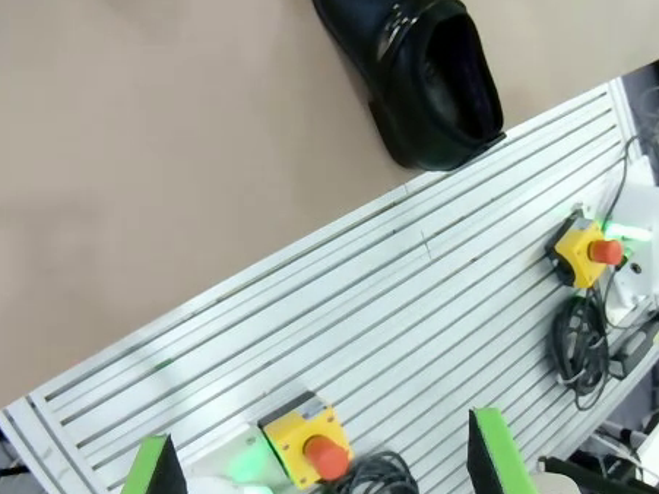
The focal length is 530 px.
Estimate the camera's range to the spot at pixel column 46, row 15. 32.5cm
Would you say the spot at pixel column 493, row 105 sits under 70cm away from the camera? yes
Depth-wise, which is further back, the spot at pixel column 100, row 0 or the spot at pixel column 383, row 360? the spot at pixel column 383, row 360
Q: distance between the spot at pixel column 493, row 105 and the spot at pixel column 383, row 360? 35.6cm
